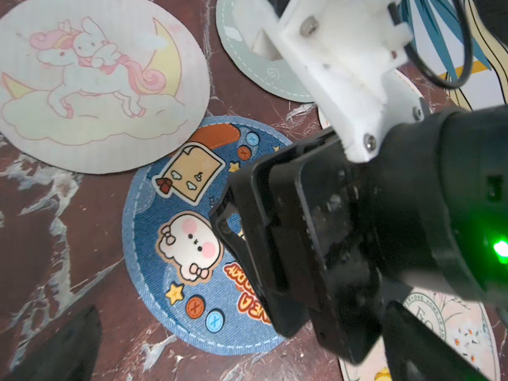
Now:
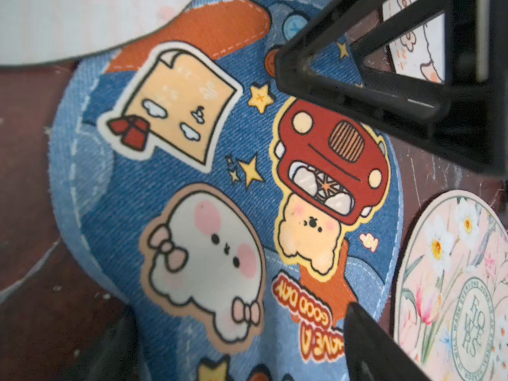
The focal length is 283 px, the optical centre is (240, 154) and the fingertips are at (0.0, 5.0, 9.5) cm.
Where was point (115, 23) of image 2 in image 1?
[159, 148]
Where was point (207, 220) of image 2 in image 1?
[188, 227]
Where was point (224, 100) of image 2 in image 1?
[214, 169]
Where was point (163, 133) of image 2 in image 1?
[177, 186]
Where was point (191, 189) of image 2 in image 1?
[184, 212]
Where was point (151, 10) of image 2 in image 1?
[174, 140]
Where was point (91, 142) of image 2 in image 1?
[148, 185]
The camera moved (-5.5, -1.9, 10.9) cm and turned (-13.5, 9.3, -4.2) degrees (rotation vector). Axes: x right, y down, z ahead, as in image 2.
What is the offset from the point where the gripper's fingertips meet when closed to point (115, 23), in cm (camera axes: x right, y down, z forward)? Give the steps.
Match in image 1: (159, 148)
Lens distortion: small, but non-square pixels can throw off triangulation
Estimated depth ≈ 10.5 cm
Right of the camera ≈ -4.6 cm
Down from the camera ≈ -4.6 cm
Offset = (right, down, depth) − fingertips = (-4.6, -4.6, 10.5) − (0.0, 5.0, 9.5) = (-4.6, -9.6, 1.0) cm
Would the fingertips close on that exact spot? no
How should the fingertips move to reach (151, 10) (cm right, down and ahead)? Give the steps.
Match in image 1: (174, 140)
Lens distortion: small, but non-square pixels can throw off triangulation
Estimated depth ≈ 11.2 cm
Right of the camera ≈ -3.5 cm
Down from the camera ≈ -5.4 cm
Offset = (right, down, depth) − fingertips = (-3.5, -5.4, 11.2) − (0.0, 5.0, 9.5) = (-3.5, -10.4, 1.7) cm
Would the fingertips close on that exact spot? no
